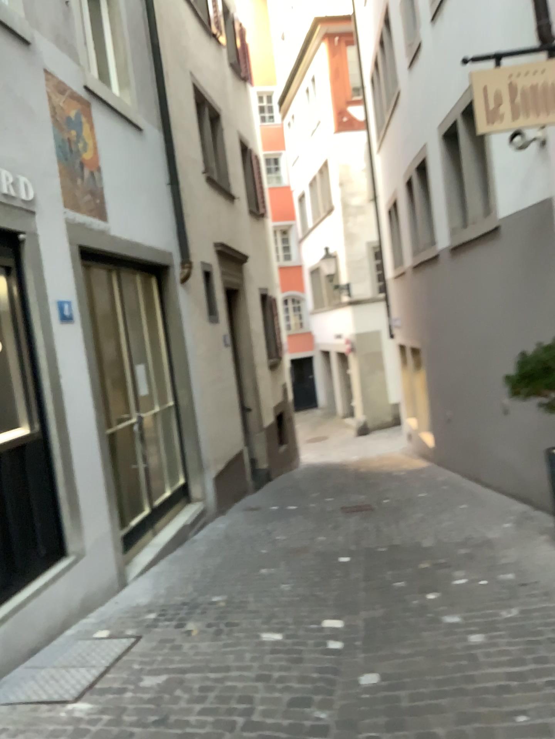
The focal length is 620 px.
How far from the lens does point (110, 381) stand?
477 centimetres

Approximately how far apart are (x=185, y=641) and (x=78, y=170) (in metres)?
3.30

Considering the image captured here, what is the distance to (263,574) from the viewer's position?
14.4 ft

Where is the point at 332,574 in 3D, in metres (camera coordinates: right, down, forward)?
(0.39, 1.47, 4.26)

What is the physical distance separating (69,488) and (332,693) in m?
2.15

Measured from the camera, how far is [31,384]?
3871mm

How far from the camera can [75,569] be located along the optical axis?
12.7 feet

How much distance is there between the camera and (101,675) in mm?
3014

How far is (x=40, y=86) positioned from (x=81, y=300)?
1.41m

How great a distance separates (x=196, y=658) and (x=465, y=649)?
130 centimetres

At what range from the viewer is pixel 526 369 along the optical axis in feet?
13.9

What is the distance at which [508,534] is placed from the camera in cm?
472

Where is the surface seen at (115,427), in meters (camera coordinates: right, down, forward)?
(-1.21, 0.50, 4.69)

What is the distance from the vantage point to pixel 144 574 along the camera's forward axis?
4.71 meters

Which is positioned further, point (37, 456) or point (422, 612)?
point (37, 456)

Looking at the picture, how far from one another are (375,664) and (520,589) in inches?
45.7

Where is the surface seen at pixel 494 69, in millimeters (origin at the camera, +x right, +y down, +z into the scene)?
(1385, -1857, 3938)

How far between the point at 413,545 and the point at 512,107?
3.16 m

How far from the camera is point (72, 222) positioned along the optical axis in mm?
4391
